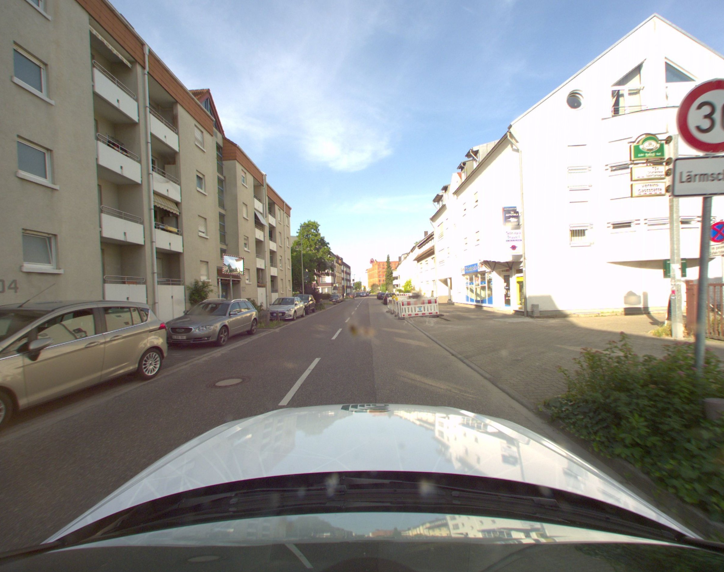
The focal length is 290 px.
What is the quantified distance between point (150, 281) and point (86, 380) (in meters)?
11.0

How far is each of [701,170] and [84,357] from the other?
7.60 meters

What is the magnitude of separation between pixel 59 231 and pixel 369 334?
11065mm

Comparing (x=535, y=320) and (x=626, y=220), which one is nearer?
(x=535, y=320)

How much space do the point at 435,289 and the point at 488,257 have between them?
1651cm

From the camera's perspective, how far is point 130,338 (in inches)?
210

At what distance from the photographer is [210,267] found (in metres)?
19.2

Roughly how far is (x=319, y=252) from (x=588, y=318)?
52.9 metres

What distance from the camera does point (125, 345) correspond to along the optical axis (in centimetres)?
518

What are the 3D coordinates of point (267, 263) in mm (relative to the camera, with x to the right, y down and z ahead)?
(-9600, -2261, 29641)

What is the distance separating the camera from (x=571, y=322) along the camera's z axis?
1162 cm

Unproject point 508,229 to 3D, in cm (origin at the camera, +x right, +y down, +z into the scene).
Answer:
(802, -302, 1608)

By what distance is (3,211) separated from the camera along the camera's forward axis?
27.3ft

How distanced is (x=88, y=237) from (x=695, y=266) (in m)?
26.2

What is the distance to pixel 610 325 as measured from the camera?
1024cm

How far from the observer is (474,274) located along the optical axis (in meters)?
21.8

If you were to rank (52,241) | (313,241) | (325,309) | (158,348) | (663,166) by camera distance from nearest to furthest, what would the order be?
(663,166) < (158,348) < (52,241) < (325,309) < (313,241)

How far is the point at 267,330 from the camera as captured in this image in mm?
13206

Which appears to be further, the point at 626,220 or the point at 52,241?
the point at 626,220

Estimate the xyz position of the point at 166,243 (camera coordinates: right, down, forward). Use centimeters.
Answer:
(-1000, -214, 1500)

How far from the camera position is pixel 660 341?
7.14 meters

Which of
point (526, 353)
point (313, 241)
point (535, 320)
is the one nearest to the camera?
point (526, 353)

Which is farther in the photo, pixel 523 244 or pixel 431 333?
pixel 523 244
